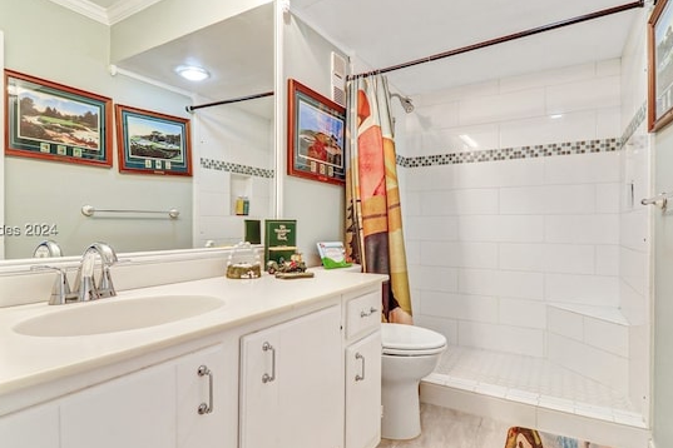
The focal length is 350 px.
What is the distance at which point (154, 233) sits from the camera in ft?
4.44

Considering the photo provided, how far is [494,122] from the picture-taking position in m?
2.71

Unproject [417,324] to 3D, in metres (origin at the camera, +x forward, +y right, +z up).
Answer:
(2.97, 0.70, -0.86)

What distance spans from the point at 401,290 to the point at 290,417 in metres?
1.19

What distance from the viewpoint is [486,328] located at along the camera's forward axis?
2.70 metres

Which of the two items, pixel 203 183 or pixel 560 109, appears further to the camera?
pixel 560 109

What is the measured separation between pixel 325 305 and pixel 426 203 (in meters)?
2.02

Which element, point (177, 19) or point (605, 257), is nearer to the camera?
point (177, 19)

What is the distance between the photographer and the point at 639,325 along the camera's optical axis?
168 cm

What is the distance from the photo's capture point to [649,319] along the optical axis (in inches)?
59.2

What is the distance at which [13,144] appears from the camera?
3.34ft

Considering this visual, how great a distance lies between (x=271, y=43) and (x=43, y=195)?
121cm

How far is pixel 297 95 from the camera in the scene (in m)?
1.89

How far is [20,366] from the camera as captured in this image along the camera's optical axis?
0.60 meters

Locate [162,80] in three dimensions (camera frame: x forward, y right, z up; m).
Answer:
(1.42, -0.66, 0.55)

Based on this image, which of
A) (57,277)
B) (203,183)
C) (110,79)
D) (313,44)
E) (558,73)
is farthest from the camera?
(558,73)

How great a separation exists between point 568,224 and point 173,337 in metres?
2.63

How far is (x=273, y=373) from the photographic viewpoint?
99cm

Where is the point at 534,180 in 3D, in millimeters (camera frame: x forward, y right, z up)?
(2560, 1486, 322)

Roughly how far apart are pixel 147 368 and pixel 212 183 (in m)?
0.96

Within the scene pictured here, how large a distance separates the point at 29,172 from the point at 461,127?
2.68 m

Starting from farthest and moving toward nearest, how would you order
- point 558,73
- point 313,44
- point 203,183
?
point 558,73
point 313,44
point 203,183

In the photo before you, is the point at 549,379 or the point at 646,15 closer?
the point at 646,15
